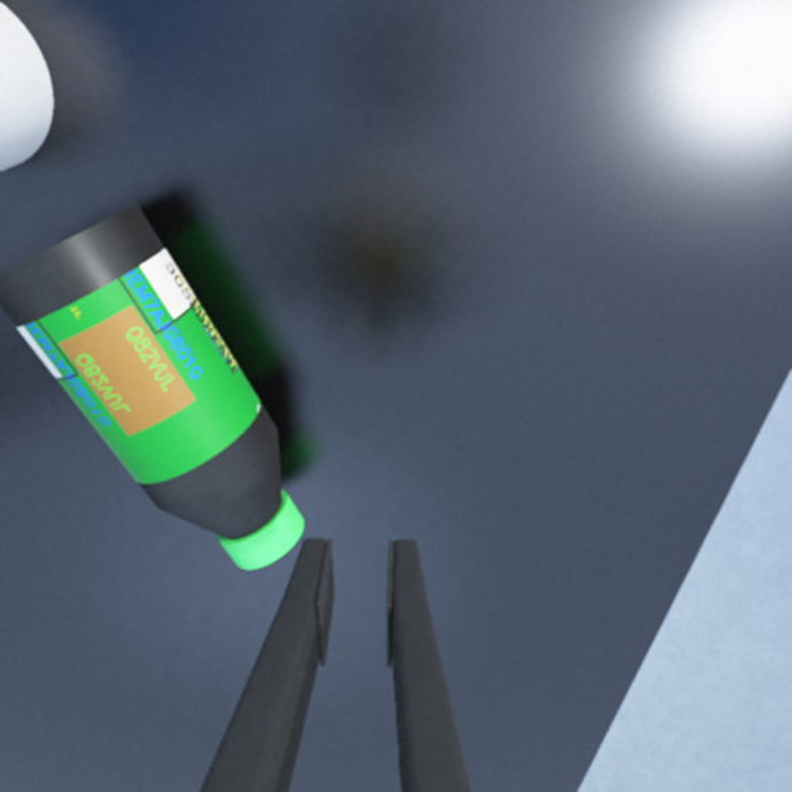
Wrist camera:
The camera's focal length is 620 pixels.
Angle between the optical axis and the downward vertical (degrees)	27
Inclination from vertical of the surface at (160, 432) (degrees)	79
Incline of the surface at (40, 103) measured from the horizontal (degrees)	87
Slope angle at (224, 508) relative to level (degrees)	28
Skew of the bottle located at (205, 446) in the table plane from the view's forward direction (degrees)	25
